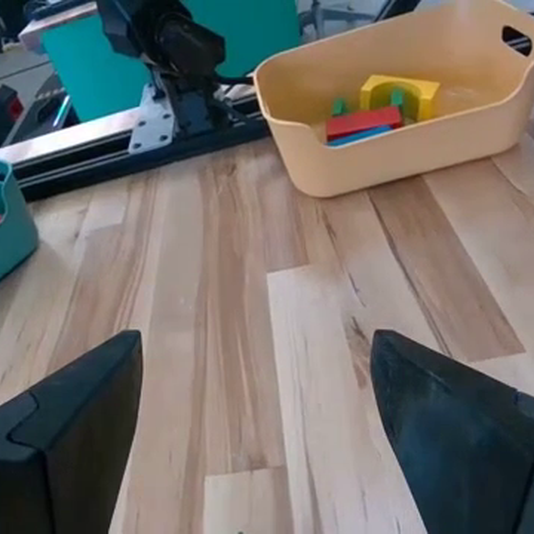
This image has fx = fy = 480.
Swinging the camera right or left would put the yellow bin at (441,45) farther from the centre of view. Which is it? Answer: left
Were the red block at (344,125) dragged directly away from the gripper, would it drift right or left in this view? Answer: right
